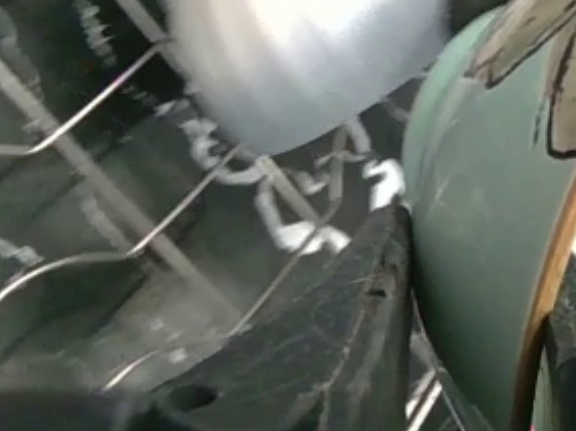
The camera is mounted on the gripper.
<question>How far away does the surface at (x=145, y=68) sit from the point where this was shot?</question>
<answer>312 mm from the camera.</answer>
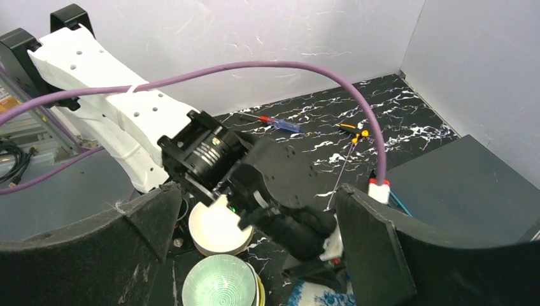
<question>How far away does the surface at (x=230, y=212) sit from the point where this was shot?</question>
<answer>566 mm from the camera.</answer>
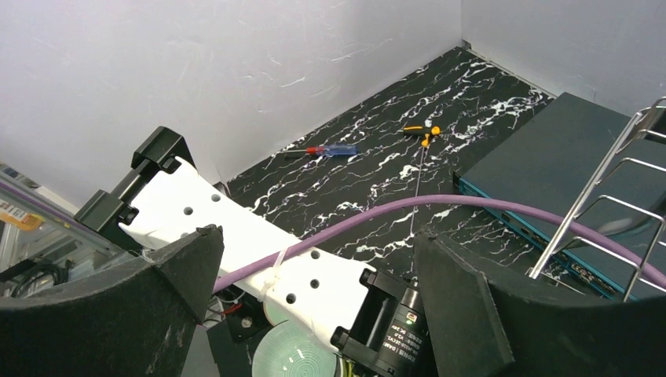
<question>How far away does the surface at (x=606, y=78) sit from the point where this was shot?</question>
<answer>626 mm from the camera.</answer>
